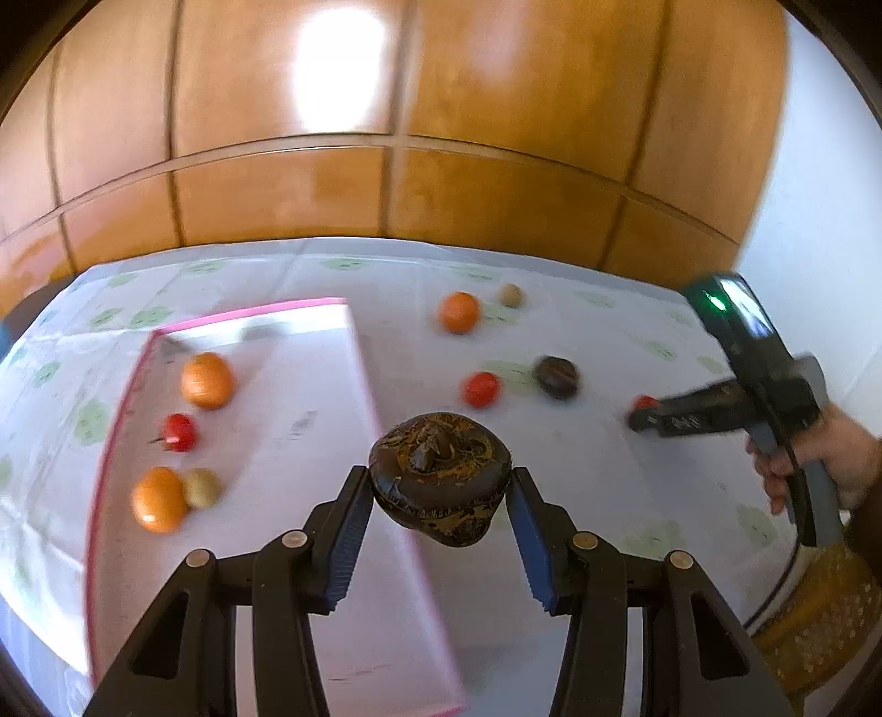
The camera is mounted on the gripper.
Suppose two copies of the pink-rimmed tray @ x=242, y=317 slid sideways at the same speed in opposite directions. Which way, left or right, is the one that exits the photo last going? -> Right
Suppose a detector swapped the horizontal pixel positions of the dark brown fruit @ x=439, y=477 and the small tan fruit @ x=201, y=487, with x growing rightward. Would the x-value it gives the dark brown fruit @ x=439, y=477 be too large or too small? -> Too small
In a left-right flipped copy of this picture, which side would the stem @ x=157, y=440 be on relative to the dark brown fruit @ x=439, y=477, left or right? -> Right
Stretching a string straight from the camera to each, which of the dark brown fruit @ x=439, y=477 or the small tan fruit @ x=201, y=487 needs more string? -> The small tan fruit
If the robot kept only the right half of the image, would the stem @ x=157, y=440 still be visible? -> No
